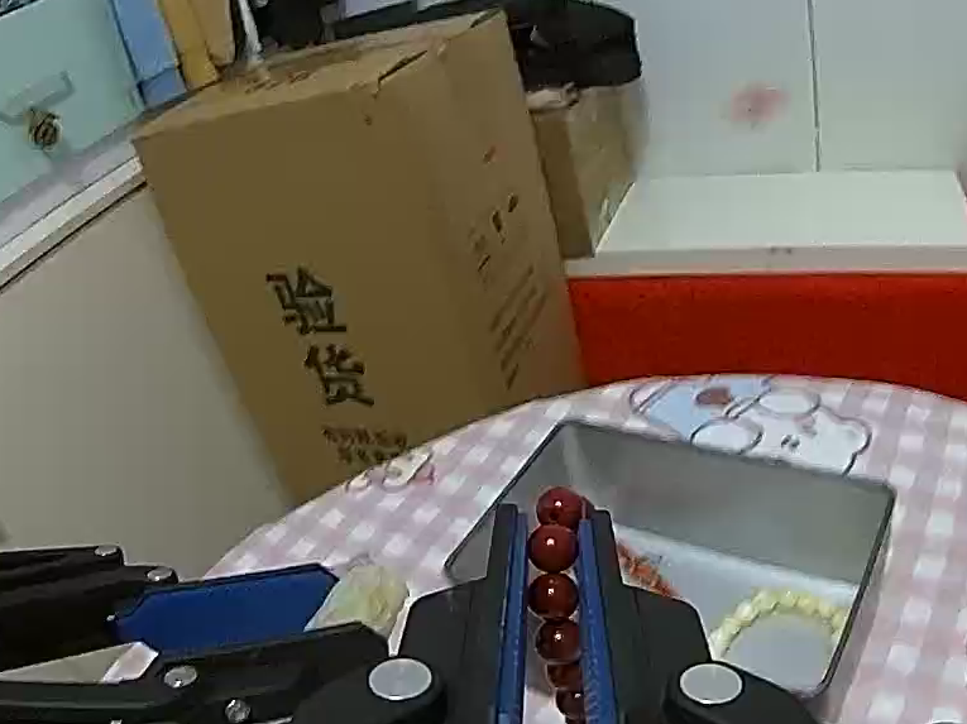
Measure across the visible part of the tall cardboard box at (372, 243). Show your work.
Real span ~ 53.8 cm
Edge pixels: (200, 316), (543, 172)
Span in the image = sqrt((543 - 200)**2 + (316 - 172)**2) = 372 px
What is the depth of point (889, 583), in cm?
29.5
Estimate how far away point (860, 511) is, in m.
0.270
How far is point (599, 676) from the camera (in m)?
0.083
